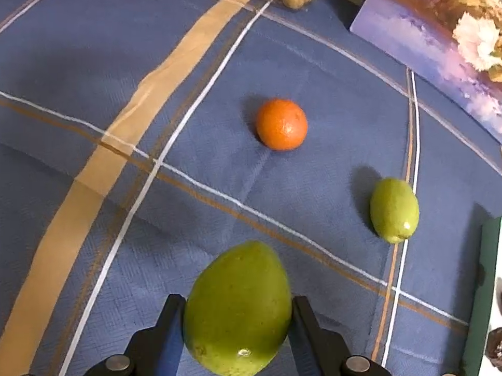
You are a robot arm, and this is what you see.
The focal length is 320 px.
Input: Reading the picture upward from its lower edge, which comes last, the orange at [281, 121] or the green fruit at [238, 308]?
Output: the orange
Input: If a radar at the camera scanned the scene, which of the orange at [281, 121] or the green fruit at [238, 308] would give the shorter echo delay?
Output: the green fruit
